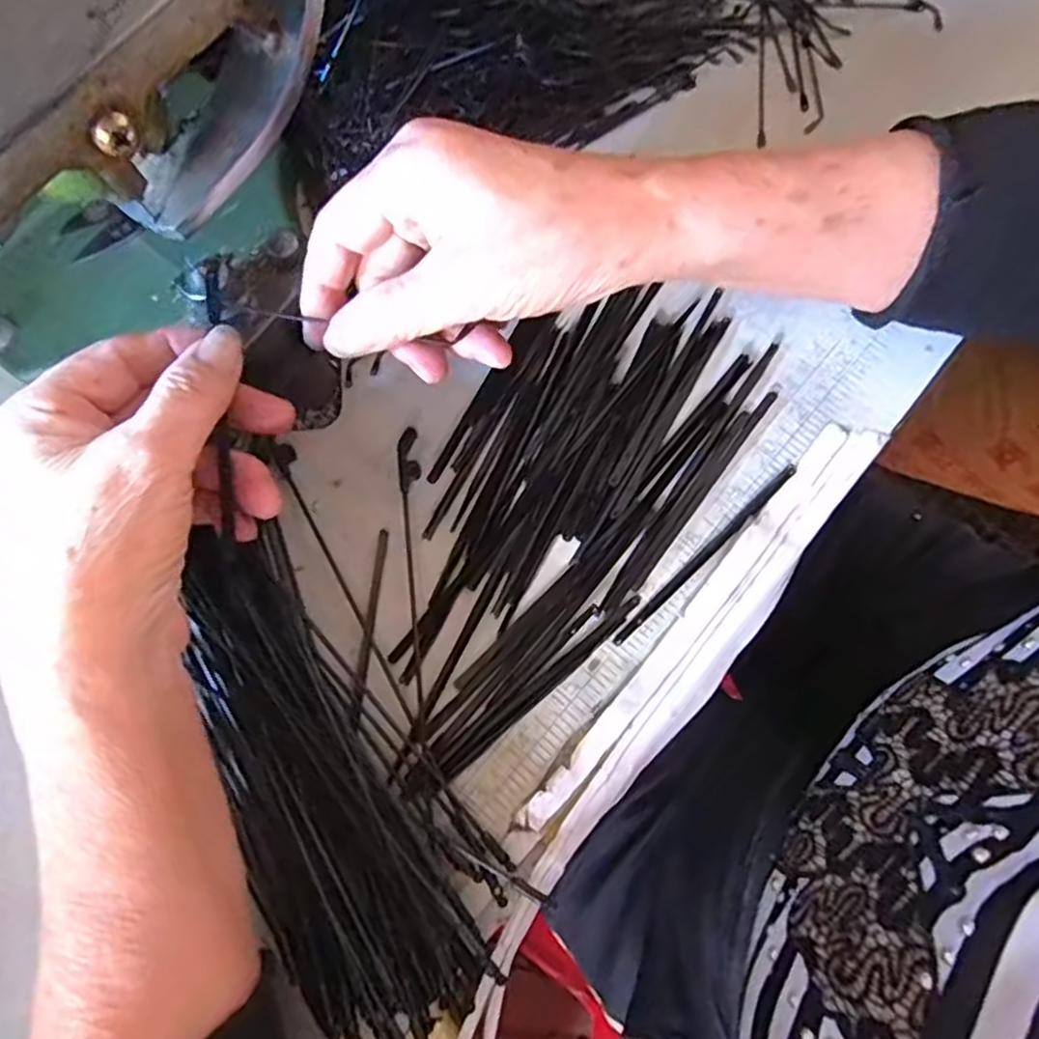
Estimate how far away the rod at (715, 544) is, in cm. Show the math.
Opposite edges: (613, 643), (795, 467)
True size ≈ 9.9 cm
Apparent size = sqrt((795 - 613)^2 + (643 - 467)^2) = 253 px
Focal length ≈ 710 px
Distance from the camera = focal length * true size / apparent size = 710 * 9.9 / 253 = 27.8 cm
